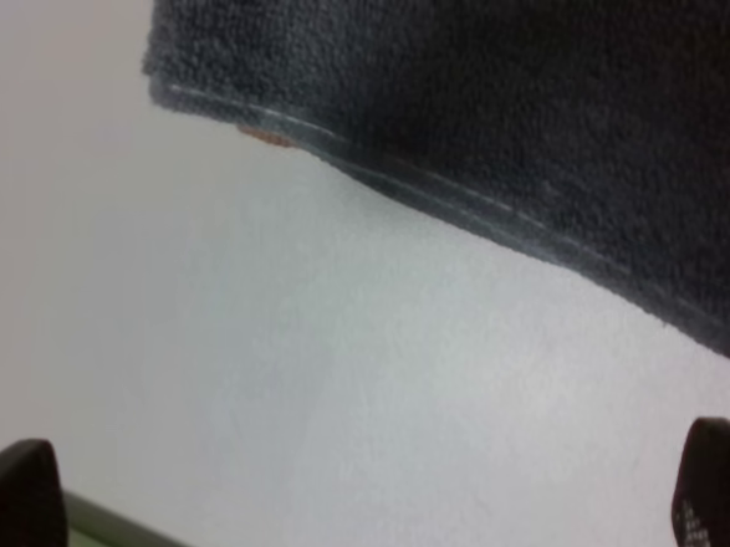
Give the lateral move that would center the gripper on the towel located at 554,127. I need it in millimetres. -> Maybe 31 millimetres right.
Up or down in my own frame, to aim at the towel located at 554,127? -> In the picture, up.
